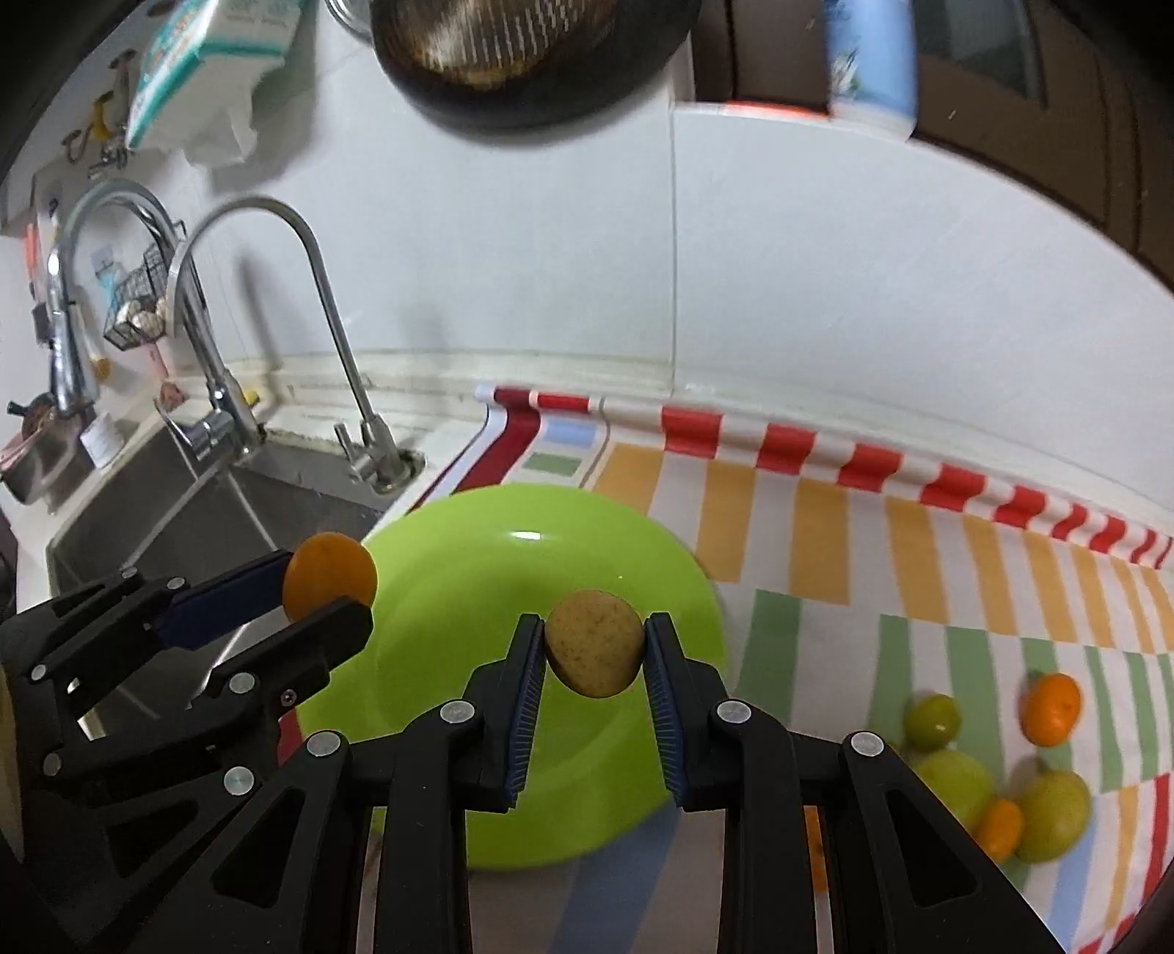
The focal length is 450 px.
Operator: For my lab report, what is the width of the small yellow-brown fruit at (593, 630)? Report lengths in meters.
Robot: Around 0.025 meters.
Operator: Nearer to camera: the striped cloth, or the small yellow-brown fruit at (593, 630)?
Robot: The small yellow-brown fruit.
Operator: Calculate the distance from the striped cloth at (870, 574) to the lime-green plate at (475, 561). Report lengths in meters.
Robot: Around 0.241 meters.
